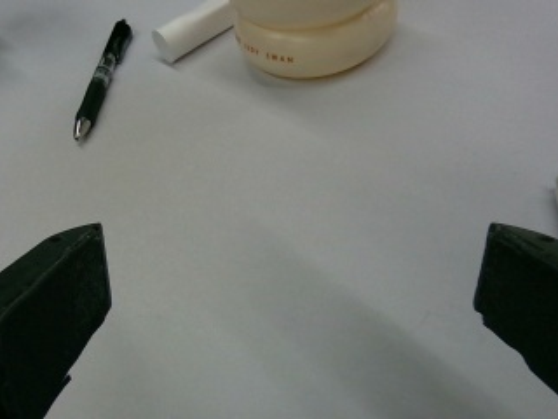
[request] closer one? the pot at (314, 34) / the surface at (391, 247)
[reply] the surface at (391, 247)
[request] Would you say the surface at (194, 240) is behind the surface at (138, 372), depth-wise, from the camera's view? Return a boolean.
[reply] true
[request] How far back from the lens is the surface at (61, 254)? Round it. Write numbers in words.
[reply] seven centimetres
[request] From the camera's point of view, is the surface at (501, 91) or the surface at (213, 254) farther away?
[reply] the surface at (501, 91)
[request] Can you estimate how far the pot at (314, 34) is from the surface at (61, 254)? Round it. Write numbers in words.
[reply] eighteen centimetres
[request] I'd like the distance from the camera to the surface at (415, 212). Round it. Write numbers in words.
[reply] seventeen centimetres
